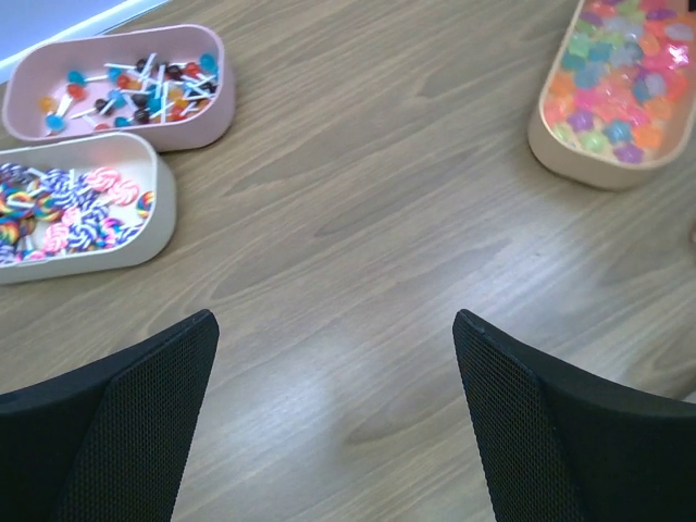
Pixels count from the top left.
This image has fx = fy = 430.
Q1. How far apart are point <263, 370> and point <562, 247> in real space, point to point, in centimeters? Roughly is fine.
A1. 24

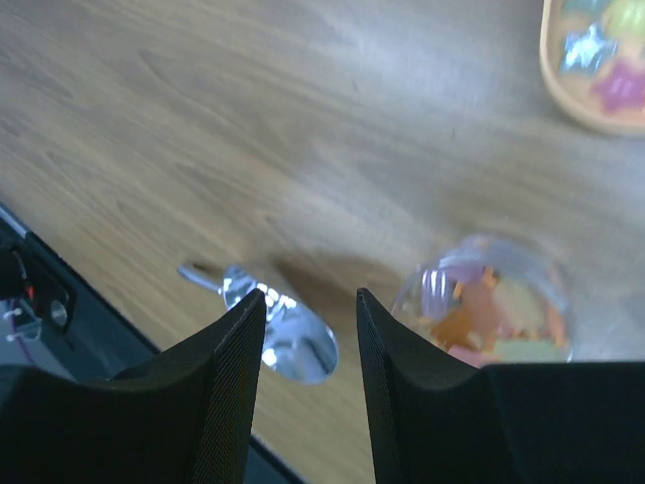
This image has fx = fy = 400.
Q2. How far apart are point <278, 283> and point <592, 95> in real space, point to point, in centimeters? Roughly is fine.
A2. 22

